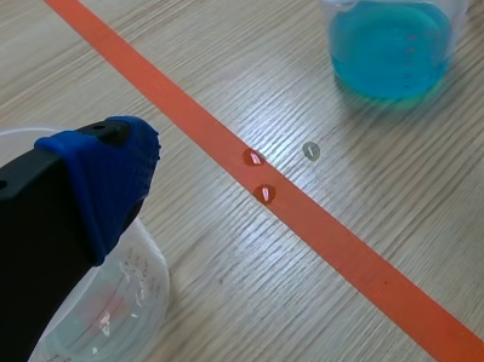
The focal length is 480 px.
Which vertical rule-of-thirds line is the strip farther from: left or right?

Left.

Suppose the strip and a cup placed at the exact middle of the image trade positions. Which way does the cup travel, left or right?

Right.

